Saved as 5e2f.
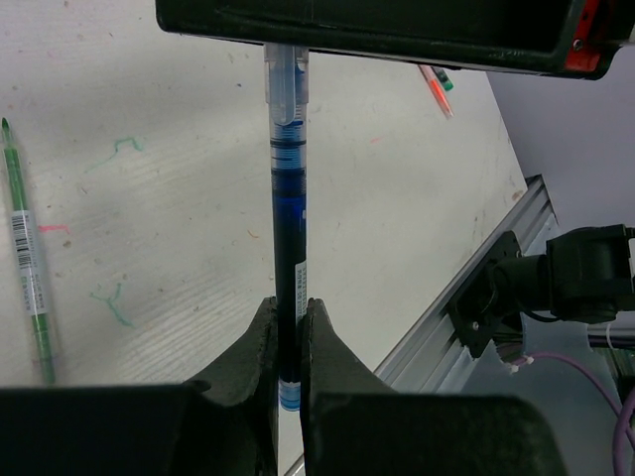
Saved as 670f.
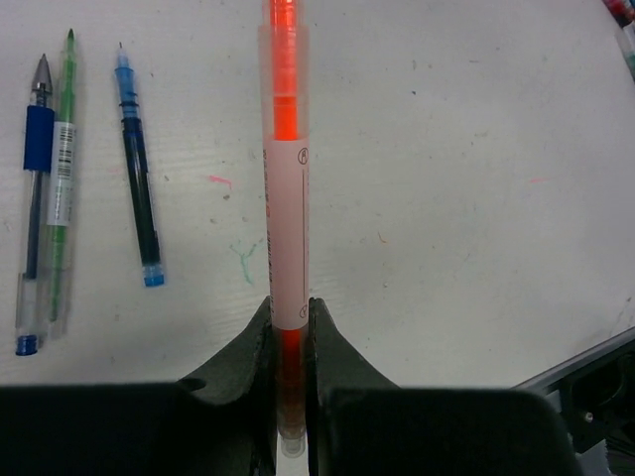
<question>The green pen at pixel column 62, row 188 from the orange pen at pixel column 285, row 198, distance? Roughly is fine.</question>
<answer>It comes to 15 cm.</answer>
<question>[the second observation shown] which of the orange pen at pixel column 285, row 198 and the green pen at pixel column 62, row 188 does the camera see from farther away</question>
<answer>The green pen, I'd say.</answer>
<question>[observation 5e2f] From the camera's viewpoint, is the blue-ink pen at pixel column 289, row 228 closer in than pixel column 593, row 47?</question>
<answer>No.</answer>
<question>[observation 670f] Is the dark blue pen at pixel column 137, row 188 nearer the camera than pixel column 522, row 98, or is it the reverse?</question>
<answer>The dark blue pen at pixel column 137, row 188 is nearer.</answer>
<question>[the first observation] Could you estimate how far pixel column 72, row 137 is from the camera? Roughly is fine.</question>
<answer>Its depth is about 20 cm.</answer>
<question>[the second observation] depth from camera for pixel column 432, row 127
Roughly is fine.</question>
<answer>The depth is 29 cm.</answer>
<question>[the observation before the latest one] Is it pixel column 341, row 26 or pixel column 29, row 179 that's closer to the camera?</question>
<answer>It looks like pixel column 341, row 26 is nearer.</answer>
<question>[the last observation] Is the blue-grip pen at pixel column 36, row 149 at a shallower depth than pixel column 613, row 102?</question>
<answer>Yes.</answer>
